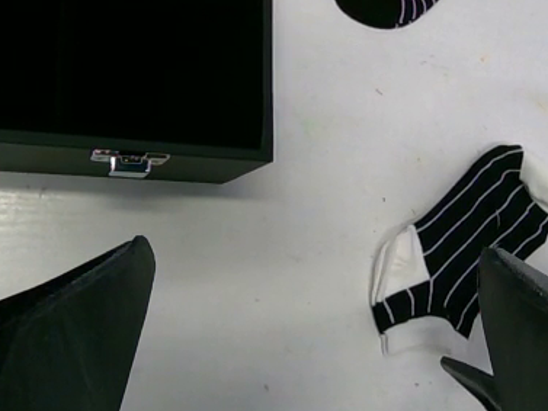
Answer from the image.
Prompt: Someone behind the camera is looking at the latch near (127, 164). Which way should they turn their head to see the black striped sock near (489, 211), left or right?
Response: right

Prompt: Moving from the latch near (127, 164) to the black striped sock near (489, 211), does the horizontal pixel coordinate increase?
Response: yes

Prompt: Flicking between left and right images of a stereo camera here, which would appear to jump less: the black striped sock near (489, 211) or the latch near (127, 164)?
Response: the black striped sock

